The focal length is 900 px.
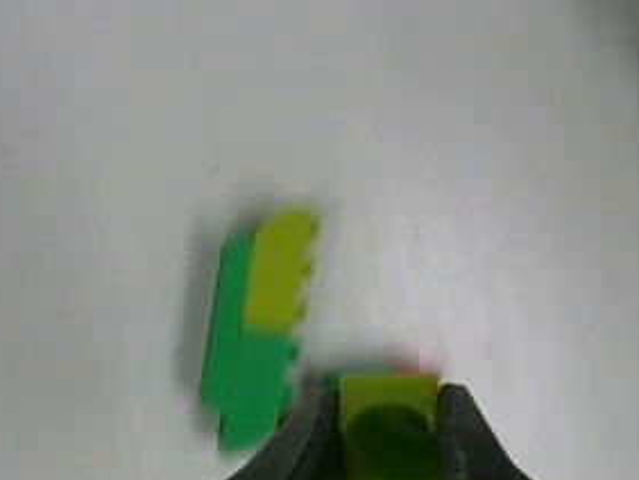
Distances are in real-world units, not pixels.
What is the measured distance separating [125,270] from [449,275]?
0.421ft

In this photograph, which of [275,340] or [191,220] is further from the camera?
[191,220]

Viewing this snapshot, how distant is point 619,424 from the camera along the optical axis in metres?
0.38

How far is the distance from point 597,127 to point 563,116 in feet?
0.05

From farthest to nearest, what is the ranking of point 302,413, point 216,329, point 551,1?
point 551,1 → point 216,329 → point 302,413

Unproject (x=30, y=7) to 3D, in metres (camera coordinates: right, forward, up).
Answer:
(-0.106, 0.351, 0.086)

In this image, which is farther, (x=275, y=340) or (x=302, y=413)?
(x=275, y=340)

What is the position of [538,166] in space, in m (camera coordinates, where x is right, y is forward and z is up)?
(0.093, 0.375, 0.031)

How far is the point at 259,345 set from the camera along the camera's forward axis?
32.8 cm

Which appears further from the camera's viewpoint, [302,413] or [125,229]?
[125,229]

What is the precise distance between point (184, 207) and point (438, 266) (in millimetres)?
104

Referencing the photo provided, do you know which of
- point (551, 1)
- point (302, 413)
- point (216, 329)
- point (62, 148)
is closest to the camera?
point (302, 413)

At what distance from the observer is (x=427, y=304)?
367mm

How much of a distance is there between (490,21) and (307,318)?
145 mm

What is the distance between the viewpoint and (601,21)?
381 mm

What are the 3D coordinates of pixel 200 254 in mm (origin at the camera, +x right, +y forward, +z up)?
(-45, 357, -6)

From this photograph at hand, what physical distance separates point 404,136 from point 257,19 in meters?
0.07

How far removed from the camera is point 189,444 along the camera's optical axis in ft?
1.16

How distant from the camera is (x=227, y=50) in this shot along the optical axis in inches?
14.17

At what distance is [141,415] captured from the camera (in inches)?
13.84

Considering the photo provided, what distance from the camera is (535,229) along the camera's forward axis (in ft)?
1.23

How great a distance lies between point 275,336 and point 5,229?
0.357ft

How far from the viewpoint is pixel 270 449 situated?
116 millimetres
